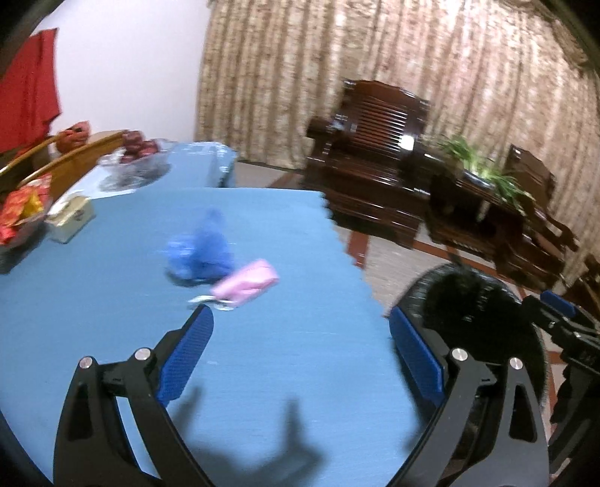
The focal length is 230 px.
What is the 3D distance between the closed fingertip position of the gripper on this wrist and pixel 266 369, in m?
0.137

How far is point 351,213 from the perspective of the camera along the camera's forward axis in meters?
1.366

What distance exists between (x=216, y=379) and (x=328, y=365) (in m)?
0.124

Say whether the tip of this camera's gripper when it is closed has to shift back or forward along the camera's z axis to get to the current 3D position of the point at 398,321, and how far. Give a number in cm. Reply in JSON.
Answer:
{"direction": "back", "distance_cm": 2.8}

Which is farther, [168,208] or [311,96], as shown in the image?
[311,96]

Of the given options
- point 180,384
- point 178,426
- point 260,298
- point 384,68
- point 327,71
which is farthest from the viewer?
point 327,71

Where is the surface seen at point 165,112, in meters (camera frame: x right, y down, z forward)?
(-1.279, -1.256, 1.616)

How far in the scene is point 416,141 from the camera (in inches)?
58.95

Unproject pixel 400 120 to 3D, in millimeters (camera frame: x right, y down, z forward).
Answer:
(768, -981, 1493)

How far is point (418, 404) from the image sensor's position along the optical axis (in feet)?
0.631

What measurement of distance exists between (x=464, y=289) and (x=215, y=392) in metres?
0.434

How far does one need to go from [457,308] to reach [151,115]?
234.8 centimetres

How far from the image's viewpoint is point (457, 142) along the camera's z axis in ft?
4.379

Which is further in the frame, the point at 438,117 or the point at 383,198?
the point at 438,117

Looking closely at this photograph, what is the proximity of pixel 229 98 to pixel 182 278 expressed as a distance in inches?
90.98

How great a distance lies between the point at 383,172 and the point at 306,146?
934 millimetres

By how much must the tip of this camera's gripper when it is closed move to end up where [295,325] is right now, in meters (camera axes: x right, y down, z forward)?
(-0.008, 0.062, 0.142)

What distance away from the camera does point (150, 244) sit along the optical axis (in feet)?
1.134

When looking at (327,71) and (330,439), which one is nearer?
(330,439)

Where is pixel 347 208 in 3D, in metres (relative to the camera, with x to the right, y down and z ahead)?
(0.273, -0.227, 1.356)

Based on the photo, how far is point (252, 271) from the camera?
0.984ft

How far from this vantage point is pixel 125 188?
511mm

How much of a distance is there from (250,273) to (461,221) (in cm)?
184.1

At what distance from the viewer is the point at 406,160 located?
152.3 centimetres

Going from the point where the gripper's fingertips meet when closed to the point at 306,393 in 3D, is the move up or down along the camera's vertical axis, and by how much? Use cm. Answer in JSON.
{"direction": "down", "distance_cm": 11.7}

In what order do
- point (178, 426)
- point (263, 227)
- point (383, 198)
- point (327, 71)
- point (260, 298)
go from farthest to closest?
point (327, 71), point (383, 198), point (263, 227), point (260, 298), point (178, 426)

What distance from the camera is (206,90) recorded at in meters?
1.898
